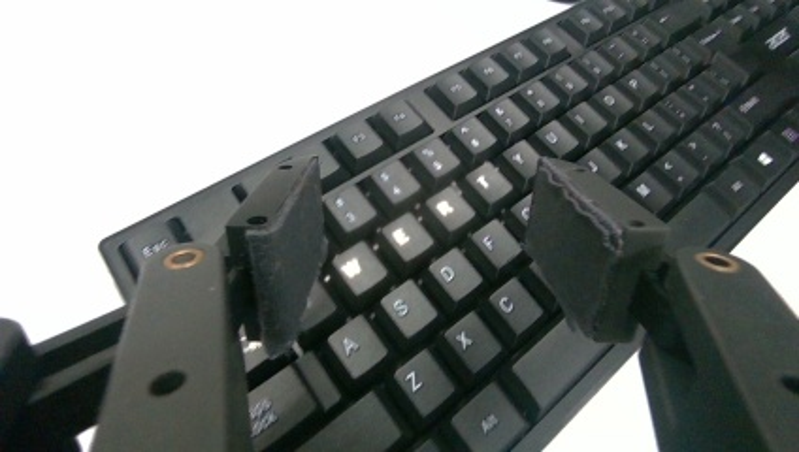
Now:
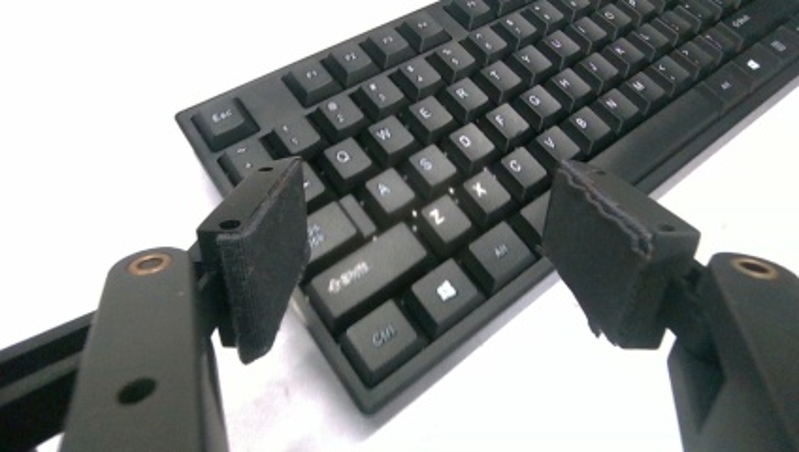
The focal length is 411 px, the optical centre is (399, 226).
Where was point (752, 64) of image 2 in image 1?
[764, 159]
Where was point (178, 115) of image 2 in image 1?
[102, 243]
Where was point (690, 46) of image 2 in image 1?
[696, 137]
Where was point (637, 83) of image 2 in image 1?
[642, 187]
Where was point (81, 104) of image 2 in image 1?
out of view
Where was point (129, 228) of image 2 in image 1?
hidden
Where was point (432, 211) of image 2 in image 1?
[407, 373]
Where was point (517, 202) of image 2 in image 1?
[507, 349]
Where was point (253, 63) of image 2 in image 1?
[203, 155]
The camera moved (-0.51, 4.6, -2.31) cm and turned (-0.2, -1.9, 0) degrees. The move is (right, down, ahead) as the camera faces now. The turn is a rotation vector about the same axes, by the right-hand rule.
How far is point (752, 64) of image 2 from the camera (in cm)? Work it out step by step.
In image 1: (764, 159)
Lens distortion: small
With the camera's turn undone = (764, 159) rotated by (0.2, 1.9, 0) degrees = (789, 155)
Disparity in y = 155 - 64 = 91 px
Pixels from centre = 155 - 226 = -71 px
Depth = (focal length * move down - pixels from centre * move ahead) / disparity = (411 * 4.6 - (-71) * (-2.31)) / 91 = (1890.6 - 164.01) / 91 = 1726.59 / 91 = 19.0 cm
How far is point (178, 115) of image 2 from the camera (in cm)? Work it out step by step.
In image 1: (102, 243)
Lens distortion: small
With the camera's turn undone = (102, 243) rotated by (0.2, 1.9, 0) degrees = (122, 241)
Disparity in y = 241 - 115 = 126 px
Pixels from centre = 241 - 226 = 15 px
Depth = (focal length * move down - pixels from centre * move ahead) / disparity = (411 * 4.6 - 15 * (-2.31)) / 126 = (1890.6 - (-34.65)) / 126 = 1925.25 / 126 = 15.3 cm
